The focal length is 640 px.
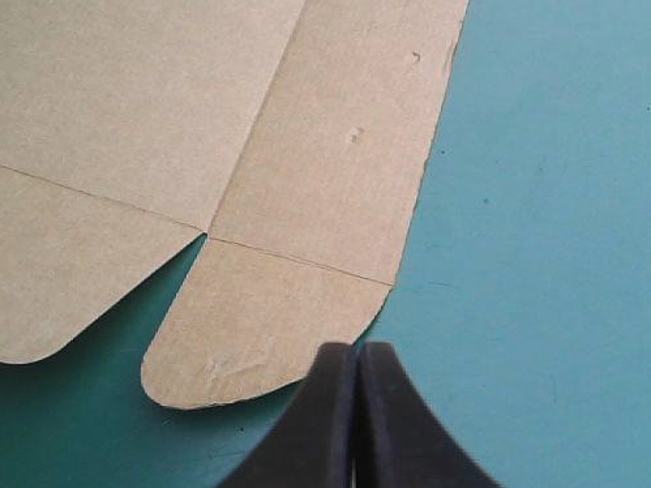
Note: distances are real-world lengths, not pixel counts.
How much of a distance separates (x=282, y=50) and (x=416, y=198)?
129mm

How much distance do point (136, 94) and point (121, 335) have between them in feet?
0.47

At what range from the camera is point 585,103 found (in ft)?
1.21

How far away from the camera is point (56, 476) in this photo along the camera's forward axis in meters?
0.28

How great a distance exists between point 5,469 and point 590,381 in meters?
0.26

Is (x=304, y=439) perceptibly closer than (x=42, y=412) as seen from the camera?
Yes

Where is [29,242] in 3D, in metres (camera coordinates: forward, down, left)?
(0.313, -0.001, 0.140)

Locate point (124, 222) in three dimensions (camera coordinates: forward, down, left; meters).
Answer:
(0.327, -0.011, 0.100)

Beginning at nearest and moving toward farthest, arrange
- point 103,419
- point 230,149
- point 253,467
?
1. point 253,467
2. point 103,419
3. point 230,149

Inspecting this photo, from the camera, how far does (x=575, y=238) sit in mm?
329

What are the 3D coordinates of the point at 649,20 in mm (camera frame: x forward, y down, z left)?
(398, -141, -204)

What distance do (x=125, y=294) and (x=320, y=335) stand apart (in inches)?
3.58

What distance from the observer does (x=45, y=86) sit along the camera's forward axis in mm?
368

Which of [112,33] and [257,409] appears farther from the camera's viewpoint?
[112,33]

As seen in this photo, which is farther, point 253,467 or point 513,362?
point 513,362

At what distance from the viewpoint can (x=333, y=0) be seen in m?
0.41

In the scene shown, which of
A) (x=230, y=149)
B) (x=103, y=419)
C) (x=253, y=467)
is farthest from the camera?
(x=230, y=149)

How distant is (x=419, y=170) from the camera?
348mm

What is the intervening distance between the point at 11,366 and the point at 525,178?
270mm

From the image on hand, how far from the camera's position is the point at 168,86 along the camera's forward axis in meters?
0.37

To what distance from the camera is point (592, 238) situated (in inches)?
12.95

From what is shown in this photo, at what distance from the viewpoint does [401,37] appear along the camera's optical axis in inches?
15.44

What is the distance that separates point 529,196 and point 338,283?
0.11m
